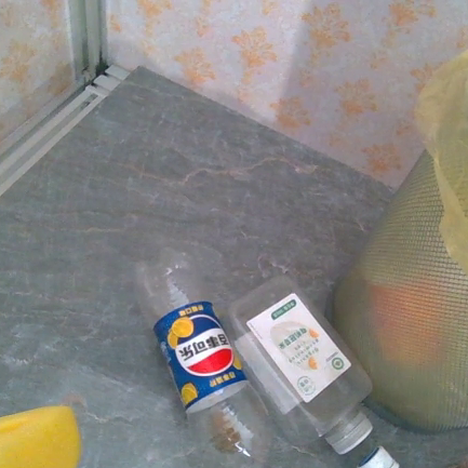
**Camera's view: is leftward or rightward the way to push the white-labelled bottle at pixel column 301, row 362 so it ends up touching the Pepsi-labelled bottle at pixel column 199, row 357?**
Leftward

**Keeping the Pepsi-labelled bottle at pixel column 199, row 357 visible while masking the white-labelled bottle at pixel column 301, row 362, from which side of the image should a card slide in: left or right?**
Right

